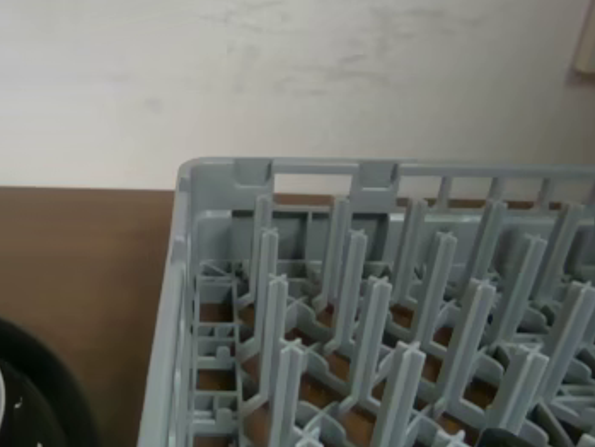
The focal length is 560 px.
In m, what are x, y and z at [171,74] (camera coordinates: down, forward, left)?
(-0.155, 0.567, 0.131)

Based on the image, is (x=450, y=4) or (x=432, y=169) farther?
(x=450, y=4)

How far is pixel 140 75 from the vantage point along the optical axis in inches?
22.19

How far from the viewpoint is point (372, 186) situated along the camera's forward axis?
447mm

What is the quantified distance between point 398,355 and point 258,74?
396mm

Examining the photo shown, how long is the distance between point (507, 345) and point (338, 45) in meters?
0.33

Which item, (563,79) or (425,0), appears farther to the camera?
(563,79)

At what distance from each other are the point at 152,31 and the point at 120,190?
0.570 feet

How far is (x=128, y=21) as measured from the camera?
54.1 cm

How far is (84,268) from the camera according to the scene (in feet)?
1.50

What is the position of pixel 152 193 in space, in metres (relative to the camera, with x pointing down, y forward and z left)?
(-0.033, 0.603, 0.162)

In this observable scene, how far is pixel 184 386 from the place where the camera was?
0.27 metres

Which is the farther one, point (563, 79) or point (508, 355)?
point (563, 79)

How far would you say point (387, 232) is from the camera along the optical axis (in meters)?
0.46

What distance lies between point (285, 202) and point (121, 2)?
0.26 meters

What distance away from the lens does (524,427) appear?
0.32 meters

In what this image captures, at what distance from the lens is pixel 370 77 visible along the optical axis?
0.60 metres

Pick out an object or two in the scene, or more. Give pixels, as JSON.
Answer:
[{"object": "dishwasher rack", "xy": [423, 371]}]
